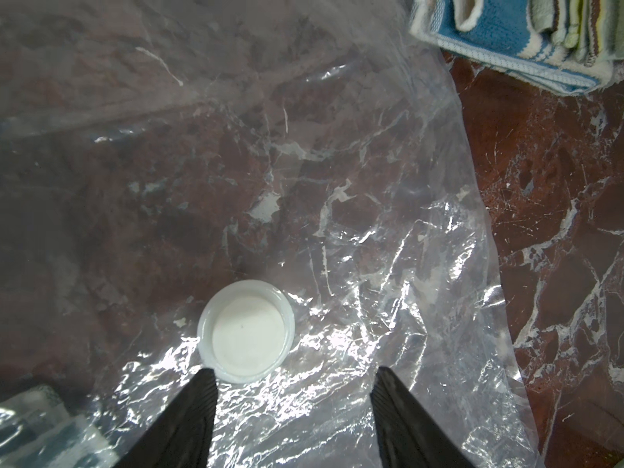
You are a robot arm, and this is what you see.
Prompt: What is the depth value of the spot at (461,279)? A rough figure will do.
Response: 22cm

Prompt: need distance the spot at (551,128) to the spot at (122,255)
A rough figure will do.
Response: 35cm

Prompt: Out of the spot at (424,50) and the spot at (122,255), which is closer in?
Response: the spot at (122,255)

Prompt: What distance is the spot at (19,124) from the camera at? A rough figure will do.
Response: 11cm

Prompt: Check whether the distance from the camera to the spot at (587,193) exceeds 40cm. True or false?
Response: false

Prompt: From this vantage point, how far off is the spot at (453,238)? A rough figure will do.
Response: 21cm

